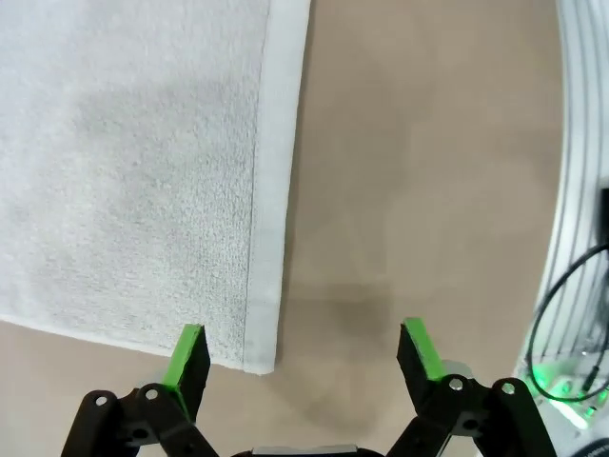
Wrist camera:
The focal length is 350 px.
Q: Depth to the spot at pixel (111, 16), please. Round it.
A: The depth is 14 cm.
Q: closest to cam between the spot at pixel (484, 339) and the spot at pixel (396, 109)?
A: The spot at pixel (396, 109) is in front.
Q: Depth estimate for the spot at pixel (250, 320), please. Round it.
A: 17 cm, roughly.
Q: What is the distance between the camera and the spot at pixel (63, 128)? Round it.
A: Roughly 15 cm from the viewpoint.
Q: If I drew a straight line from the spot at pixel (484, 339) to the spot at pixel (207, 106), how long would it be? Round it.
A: About 20 cm.
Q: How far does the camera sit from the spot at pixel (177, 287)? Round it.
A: Roughly 17 cm.
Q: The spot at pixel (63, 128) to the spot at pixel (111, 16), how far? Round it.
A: I get 7 cm.
